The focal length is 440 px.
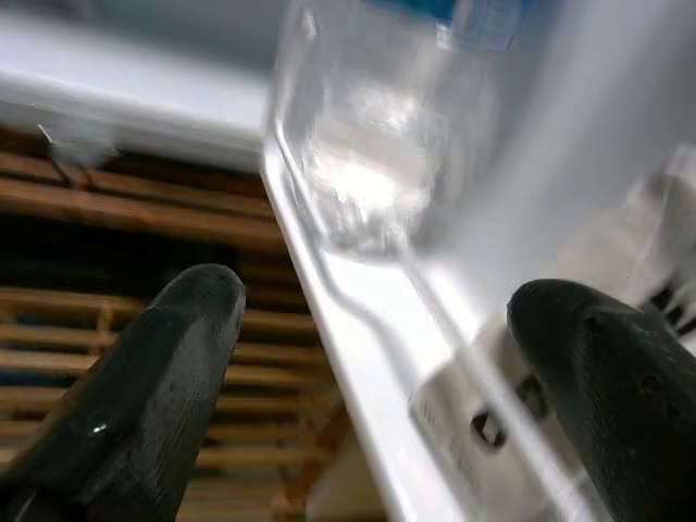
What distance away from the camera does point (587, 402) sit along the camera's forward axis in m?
0.076

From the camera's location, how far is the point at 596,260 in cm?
10.5

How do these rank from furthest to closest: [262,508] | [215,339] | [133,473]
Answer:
1. [262,508]
2. [215,339]
3. [133,473]

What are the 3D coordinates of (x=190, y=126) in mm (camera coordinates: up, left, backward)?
(80, 96, -267)

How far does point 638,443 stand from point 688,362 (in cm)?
1.4

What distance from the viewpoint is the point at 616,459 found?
68mm

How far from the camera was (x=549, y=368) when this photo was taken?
8.8 cm

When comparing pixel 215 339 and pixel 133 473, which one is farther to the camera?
pixel 215 339

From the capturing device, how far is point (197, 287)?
0.082m

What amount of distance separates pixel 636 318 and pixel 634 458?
21 mm

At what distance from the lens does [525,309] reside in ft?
0.306

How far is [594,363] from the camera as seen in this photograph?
0.074 metres

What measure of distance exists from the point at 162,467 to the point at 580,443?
71mm

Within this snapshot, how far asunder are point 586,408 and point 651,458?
1.5cm

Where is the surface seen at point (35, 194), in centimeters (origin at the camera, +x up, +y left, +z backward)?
(4.0, 19.9, -27.5)

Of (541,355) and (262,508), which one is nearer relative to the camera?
(541,355)

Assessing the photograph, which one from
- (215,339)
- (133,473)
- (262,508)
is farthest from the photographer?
(262,508)

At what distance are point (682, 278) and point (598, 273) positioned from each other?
16 mm

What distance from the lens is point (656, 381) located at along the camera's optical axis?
0.204 feet

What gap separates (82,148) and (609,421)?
0.305 meters

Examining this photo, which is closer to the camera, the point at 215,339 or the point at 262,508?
the point at 215,339

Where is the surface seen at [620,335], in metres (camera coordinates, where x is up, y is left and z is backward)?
(-0.012, -0.042, -0.067)

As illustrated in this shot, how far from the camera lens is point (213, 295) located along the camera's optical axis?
0.278ft
